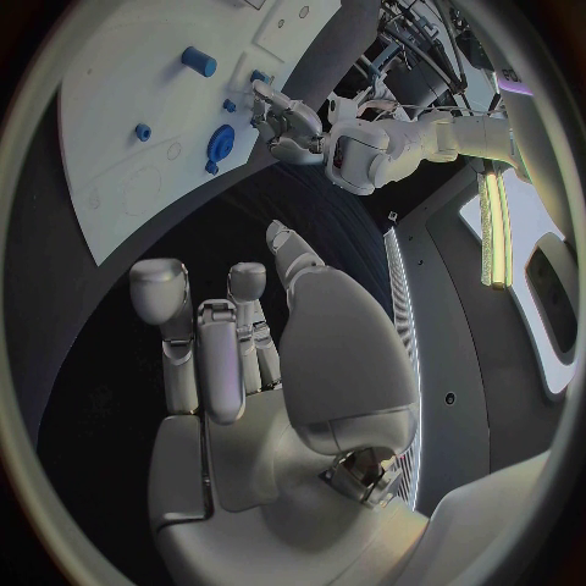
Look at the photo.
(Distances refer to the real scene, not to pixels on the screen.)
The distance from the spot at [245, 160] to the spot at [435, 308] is 67.3 inches.
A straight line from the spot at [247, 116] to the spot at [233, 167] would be 4.8 inches long.
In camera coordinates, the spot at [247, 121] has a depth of 10.0 inches.
